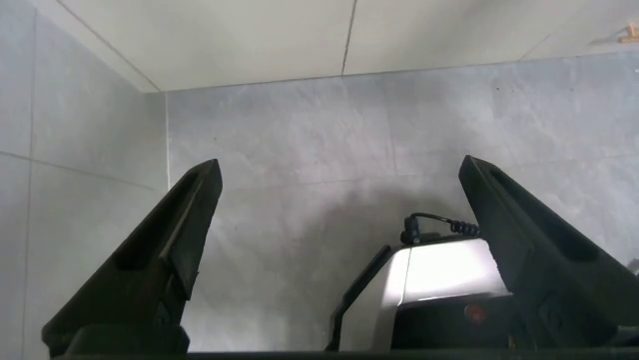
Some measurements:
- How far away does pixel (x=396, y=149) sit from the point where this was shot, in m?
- About 0.802 m.
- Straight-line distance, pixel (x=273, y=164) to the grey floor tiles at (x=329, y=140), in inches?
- About 5.9 in.
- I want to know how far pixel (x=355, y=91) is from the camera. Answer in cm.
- About 81.9 cm.
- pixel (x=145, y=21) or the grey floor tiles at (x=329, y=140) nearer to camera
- Pixel (x=145, y=21).
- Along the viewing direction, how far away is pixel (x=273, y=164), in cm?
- About 79.4 cm.
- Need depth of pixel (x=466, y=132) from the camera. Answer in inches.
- About 31.9 in.
